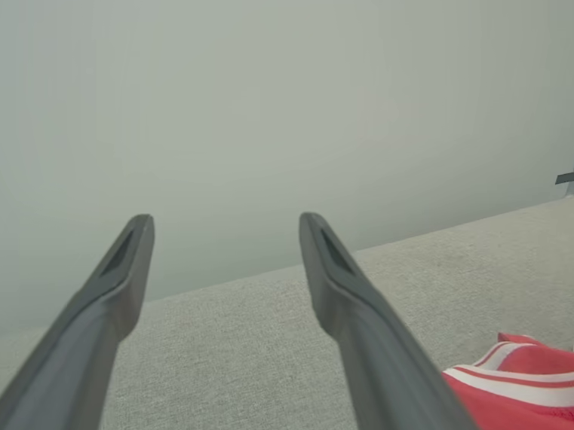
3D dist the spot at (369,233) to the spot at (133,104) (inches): 19
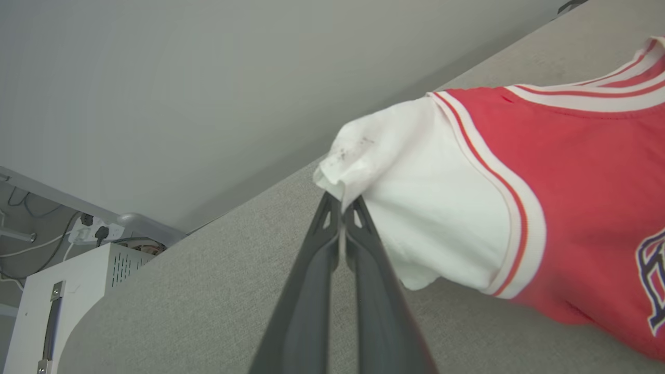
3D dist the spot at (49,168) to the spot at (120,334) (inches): 11
